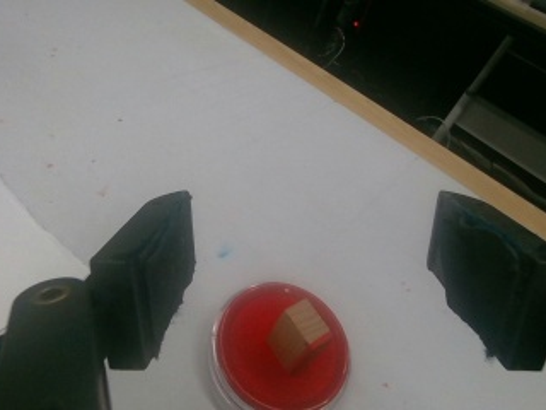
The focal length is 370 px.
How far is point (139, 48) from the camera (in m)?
0.405
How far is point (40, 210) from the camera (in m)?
0.234
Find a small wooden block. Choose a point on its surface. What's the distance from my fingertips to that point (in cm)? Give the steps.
Where the fingertips would meet: at (311, 233), depth ≈ 11.2 cm
Small wooden block: at (299, 337), depth ≈ 17.6 cm
Ahead = object depth − fingertip depth = 17.6 − 11.2 = 6.4 cm
Right of the fingertips ≈ -0.1 cm
Down from the fingertips ≈ 5.4 cm
Total distance = √(ahead² + right² + down²) = √(6.4² + (-0.1)² + 5.4²) = 8.4 cm
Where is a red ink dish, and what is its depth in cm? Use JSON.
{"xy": [256, 386], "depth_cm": 18.5}
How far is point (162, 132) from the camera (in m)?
0.320
